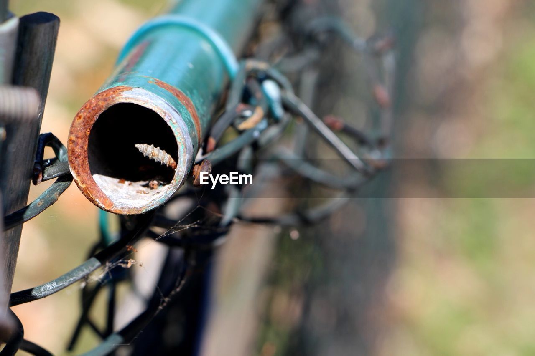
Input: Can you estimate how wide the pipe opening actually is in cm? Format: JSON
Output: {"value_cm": 3.5}
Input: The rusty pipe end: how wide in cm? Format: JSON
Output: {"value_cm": 4.1}
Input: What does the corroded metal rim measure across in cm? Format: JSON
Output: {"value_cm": 3.9}
